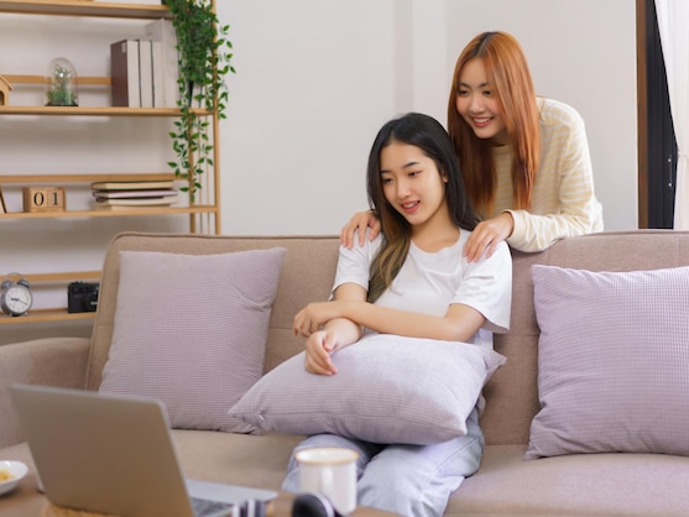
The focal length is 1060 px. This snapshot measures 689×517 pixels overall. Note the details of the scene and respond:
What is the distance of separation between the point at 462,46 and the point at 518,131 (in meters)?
1.85

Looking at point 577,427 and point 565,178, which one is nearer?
point 577,427

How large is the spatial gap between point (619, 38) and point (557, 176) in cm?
117

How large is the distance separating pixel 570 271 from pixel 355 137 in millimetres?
2309

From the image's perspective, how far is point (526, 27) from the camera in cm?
392

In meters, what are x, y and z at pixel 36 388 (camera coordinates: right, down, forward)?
(-0.40, 0.17, 1.36)

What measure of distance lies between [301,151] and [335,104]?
248 millimetres

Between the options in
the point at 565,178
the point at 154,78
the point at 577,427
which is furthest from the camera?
the point at 154,78

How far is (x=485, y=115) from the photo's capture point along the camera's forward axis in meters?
2.54

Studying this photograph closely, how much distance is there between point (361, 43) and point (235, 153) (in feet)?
2.35

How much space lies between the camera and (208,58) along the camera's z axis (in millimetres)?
3776

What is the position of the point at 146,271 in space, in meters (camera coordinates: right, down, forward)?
(-0.46, 0.03, 2.48)

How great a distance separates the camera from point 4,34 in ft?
12.7

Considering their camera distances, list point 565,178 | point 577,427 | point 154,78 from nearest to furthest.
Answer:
point 577,427, point 565,178, point 154,78

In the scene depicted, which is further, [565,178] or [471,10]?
[471,10]

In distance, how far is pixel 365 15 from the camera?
175 inches

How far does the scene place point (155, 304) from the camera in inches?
95.1

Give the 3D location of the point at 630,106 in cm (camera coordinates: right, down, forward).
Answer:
(95, -51, 354)

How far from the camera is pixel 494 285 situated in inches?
85.9

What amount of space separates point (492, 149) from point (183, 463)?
1099 mm

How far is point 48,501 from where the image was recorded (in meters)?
1.45

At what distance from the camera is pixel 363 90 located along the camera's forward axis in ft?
14.6

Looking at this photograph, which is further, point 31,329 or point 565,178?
point 31,329
